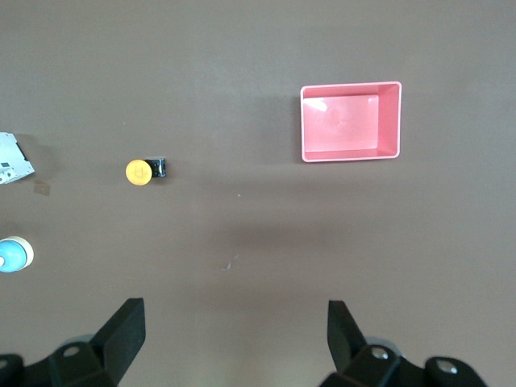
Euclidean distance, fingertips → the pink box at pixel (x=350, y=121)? ~42.7 cm.
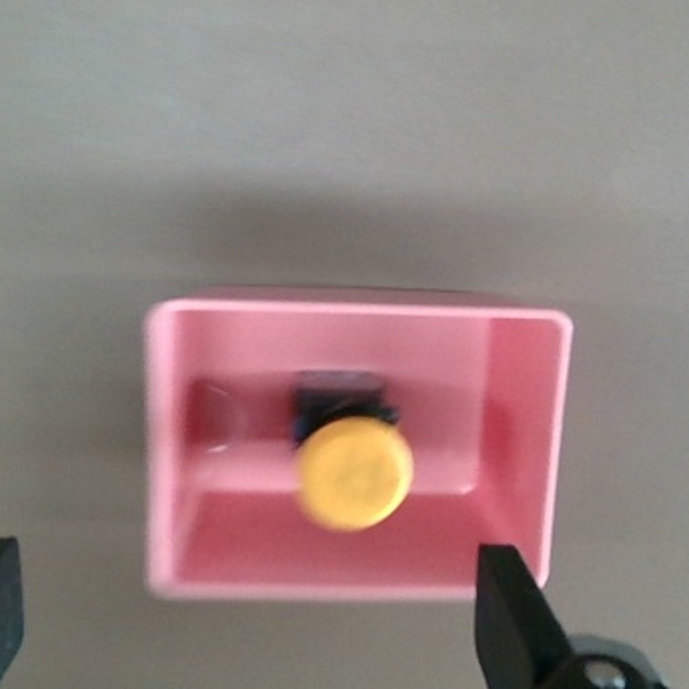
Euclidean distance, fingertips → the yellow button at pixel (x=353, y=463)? ~10.1 cm.
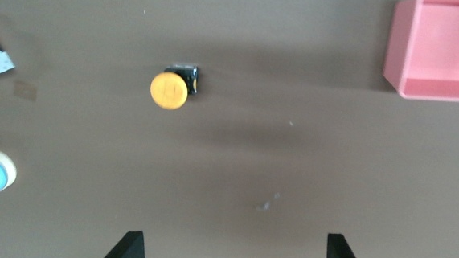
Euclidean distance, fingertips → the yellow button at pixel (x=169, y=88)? ~20.7 cm.
